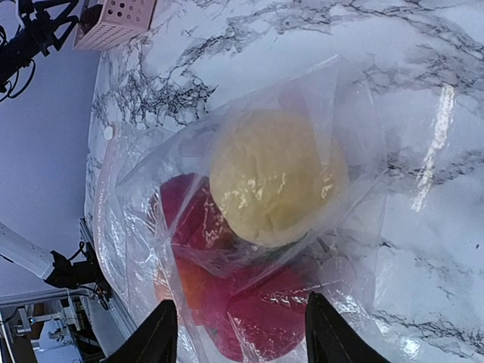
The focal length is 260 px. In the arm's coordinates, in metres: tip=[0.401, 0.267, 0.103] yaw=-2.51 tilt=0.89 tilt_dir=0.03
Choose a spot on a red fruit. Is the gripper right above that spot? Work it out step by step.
Red fruit: pixel (255, 323)
Where the gripper would land: (336, 257)
Gap right in the image ≈ -0.023 m
Gap up in the image ≈ -0.031 m
Image right, in the arm's axes = (cos(yaw), sin(yaw)) = (cos(-2.51), sin(-2.51)) = (-0.807, -0.590)
Image up, in the arm's axes = (-sin(yaw), cos(yaw)) = (0.590, -0.807)
Move = gap right × image right + gap up × image up = -0.023 × (-0.807, -0.590) + (-0.031) × (0.590, -0.807) = (0.000, 0.039) m
Target = tip + move = (0.401, 0.267) + (0.000, 0.039) = (0.401, 0.306) m
Length of the move = √(0.000² + 0.039²) = 0.039 m
Lined up (within 0.02 m)? 0.039 ≥ 0.02, so no
